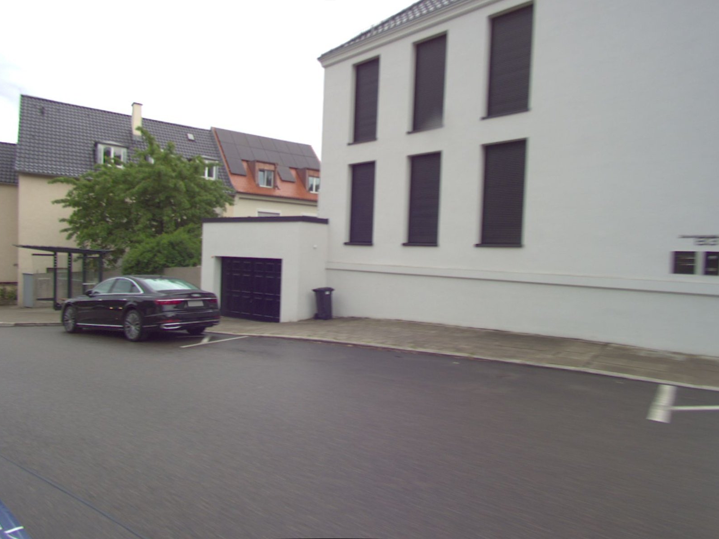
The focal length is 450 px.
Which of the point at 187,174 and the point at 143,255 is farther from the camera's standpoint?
the point at 187,174

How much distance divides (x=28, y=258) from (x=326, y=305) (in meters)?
18.6

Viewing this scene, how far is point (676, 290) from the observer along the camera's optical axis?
825 centimetres

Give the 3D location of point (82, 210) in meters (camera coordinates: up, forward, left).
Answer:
(3.11, 23.53, 15.07)

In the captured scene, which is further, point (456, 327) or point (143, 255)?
point (143, 255)

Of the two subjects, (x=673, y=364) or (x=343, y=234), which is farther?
(x=343, y=234)

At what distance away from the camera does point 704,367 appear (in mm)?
6978

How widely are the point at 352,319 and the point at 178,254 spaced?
773 centimetres

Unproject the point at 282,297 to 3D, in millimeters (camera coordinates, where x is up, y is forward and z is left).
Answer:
(-801, 13342, 2304)

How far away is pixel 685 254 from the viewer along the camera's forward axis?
26.8 ft

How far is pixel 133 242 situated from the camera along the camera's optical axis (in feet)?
67.6

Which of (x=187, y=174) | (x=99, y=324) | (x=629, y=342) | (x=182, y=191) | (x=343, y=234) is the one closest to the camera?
(x=629, y=342)

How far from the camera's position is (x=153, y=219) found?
20.2 m

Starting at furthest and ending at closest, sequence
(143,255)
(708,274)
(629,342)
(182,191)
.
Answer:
1. (182,191)
2. (143,255)
3. (629,342)
4. (708,274)

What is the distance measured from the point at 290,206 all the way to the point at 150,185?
45.9 feet

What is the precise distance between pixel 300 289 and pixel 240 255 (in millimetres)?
2588

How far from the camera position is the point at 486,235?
35.1ft

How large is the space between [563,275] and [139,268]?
14.3 meters

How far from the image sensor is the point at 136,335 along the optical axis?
9.72 meters

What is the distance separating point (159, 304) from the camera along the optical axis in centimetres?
946

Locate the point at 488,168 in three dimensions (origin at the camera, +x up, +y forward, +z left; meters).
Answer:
(2.28, 10.64, -3.00)

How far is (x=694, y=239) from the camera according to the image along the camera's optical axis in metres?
8.10

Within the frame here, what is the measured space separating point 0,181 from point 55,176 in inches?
240
